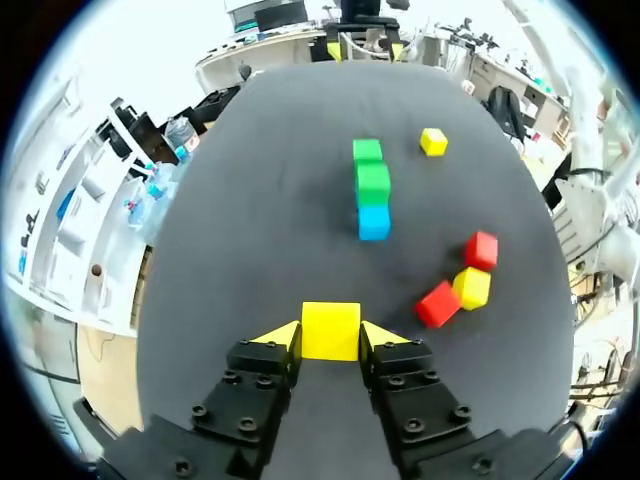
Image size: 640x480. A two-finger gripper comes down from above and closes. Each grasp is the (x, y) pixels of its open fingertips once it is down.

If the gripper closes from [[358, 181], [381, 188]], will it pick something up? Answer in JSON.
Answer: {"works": false, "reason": "too_narrow"}

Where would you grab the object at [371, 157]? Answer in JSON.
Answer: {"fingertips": [[346, 189], [394, 188]]}

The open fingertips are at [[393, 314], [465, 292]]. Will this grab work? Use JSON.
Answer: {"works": false, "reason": "blocked"}

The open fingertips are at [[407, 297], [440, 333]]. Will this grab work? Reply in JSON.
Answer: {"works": true}

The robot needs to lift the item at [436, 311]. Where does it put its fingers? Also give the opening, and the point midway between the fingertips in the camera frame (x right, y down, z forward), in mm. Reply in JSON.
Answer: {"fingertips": [[415, 274], [443, 344]], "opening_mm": 78, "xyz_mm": [99, 64, 182]}

